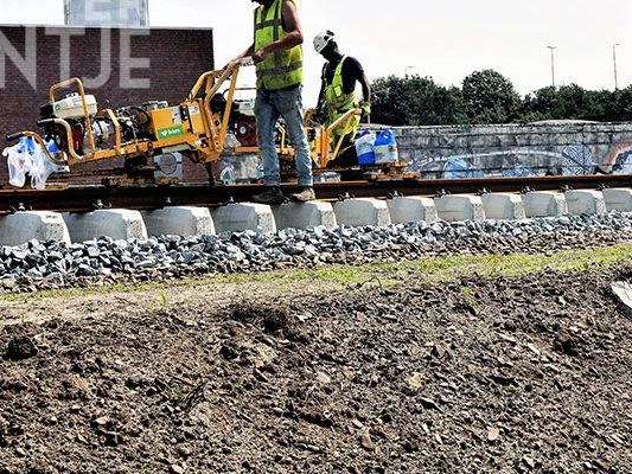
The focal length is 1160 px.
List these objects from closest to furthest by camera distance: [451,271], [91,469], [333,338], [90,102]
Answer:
[91,469], [333,338], [451,271], [90,102]

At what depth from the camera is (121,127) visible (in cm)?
1283

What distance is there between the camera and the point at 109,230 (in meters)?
10.5

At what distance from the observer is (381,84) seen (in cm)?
7547

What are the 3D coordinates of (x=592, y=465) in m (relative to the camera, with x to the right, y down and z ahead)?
(1.49, 1.23, 6.22)

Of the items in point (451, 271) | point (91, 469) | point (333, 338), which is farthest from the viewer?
point (451, 271)

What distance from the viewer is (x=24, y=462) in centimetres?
492

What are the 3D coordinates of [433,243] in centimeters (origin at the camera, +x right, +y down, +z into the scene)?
(116, 6, 1142)

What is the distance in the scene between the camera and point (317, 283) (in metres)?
8.39

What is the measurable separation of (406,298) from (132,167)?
599cm

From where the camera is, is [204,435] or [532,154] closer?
[204,435]

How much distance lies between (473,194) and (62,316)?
8.44 metres

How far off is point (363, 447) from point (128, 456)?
120 centimetres

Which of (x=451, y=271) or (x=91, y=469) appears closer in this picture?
(x=91, y=469)

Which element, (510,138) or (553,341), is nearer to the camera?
(553,341)

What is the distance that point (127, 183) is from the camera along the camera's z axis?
12.8 m

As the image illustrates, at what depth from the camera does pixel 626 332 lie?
26.0 feet

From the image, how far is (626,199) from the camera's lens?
51.7ft

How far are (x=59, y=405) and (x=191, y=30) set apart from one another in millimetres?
31537

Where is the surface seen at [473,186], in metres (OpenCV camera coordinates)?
(2.00, -0.64, 14.68)

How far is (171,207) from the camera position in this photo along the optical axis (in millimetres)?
11248

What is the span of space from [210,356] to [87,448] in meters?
1.12

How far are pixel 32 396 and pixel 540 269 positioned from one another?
4788 millimetres
